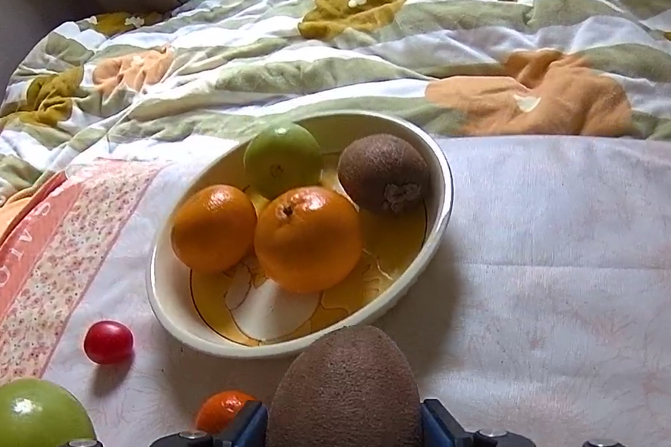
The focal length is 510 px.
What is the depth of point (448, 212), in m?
0.261
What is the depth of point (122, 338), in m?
0.317
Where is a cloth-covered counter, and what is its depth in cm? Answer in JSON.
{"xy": [567, 253], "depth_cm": 26.5}
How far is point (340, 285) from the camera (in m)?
0.295
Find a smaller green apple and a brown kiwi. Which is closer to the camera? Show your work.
Smaller green apple: pixel (281, 158), depth ~ 32.3 cm
Brown kiwi: pixel (343, 427), depth ~ 11.9 cm
Compare the depths: 11.9 < 32.3
Answer: brown kiwi
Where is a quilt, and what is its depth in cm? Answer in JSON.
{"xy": [399, 31], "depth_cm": 77.6}
